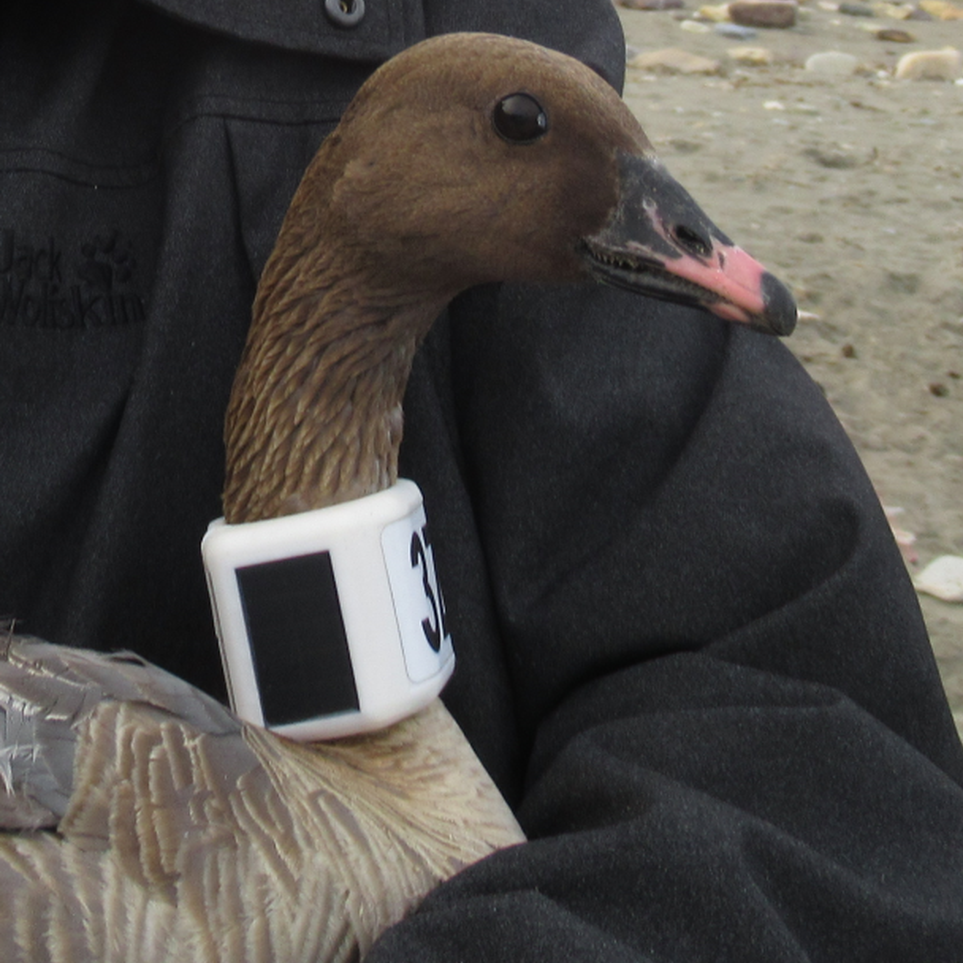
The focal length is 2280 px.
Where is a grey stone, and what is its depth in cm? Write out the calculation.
Position in the image: (762, 13)
Opposite edges: (729, 11), (795, 15)
Size in the image = √((795 − 729)² + (15 − 11)²) = 66 px
True size ≈ 10.3 cm
Distance from the camera = focal length × true size ÷ size in the image = 2280 × 10.3 ÷ 66 = 355.8 cm
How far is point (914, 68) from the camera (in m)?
3.209
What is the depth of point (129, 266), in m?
1.088
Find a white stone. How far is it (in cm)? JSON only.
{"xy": [955, 578], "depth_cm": 157.3}
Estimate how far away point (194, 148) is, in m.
1.066
